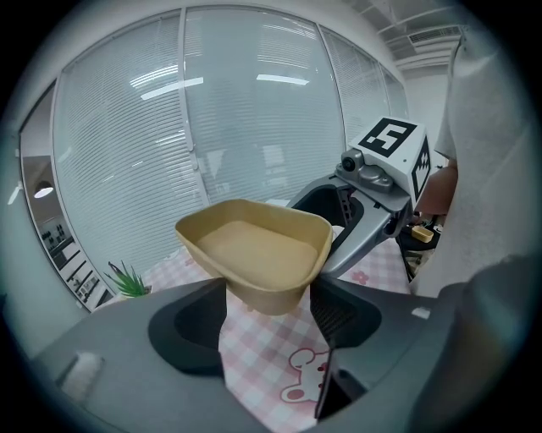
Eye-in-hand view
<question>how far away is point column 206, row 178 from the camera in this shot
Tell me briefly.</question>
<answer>Point column 206, row 178 is at a depth of 62.3 cm.</answer>
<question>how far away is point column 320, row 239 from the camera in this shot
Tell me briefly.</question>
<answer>Point column 320, row 239 is at a depth of 11.9 cm.</answer>
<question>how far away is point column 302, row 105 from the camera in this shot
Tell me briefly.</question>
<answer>Point column 302, row 105 is at a depth of 66.7 cm.</answer>
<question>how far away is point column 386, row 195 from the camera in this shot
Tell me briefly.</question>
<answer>Point column 386, row 195 is at a depth of 9.8 cm.</answer>
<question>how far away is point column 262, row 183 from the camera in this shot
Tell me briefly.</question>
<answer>Point column 262, row 183 is at a depth of 75.6 cm.</answer>
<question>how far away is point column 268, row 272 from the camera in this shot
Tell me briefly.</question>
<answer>Point column 268, row 272 is at a depth of 10.8 cm.</answer>
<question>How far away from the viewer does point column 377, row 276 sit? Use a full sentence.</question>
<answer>The picture puts point column 377, row 276 at a depth of 20.9 cm.</answer>
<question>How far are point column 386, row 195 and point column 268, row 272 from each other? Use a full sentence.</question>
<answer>The distance separating point column 386, row 195 and point column 268, row 272 is roughly 13.5 cm.</answer>
